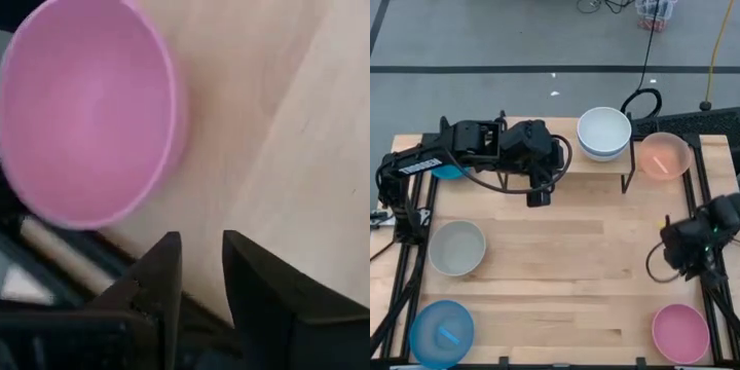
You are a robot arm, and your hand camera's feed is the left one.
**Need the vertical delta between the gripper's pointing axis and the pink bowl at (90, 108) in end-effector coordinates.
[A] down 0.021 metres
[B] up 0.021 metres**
B

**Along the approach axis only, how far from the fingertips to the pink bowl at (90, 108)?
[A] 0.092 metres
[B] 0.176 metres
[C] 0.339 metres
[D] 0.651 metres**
B

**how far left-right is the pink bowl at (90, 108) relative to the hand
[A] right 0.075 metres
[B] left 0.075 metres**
B

